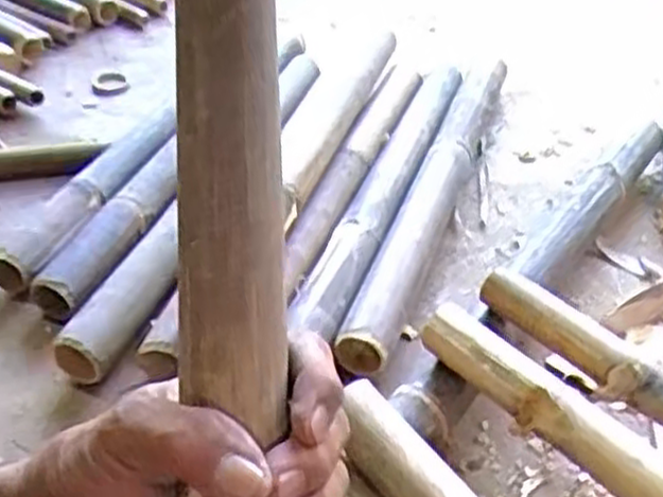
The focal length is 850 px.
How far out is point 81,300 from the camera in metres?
0.820

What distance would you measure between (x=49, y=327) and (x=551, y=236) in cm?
52.7

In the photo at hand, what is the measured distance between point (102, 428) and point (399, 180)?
701 millimetres

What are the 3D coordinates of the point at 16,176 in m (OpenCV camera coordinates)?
(-0.388, -0.089, 1.037)

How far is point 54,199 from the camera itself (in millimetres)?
945

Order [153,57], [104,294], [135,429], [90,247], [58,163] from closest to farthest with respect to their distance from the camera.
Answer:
[135,429] → [104,294] → [90,247] → [58,163] → [153,57]

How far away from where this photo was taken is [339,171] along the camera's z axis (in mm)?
974

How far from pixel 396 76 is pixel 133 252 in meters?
0.478

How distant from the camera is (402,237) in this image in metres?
0.911

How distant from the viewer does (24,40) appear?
1267 millimetres

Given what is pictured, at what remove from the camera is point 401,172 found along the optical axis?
100.5 cm

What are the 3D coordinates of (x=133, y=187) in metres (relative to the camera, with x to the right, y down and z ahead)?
(-0.227, -0.070, 0.964)

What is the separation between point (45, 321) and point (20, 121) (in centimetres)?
42.2

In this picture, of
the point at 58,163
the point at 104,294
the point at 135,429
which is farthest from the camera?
the point at 58,163

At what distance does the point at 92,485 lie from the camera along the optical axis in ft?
1.069

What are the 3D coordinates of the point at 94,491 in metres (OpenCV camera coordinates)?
(-0.091, 0.094, 0.327)

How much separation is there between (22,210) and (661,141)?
0.787 m

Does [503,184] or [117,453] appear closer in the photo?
[117,453]

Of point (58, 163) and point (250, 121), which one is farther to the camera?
point (58, 163)

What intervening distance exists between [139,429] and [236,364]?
43mm

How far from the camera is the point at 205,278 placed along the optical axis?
1.078 feet

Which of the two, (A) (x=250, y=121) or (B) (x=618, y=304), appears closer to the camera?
(A) (x=250, y=121)

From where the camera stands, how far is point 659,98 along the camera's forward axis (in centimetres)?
120.7
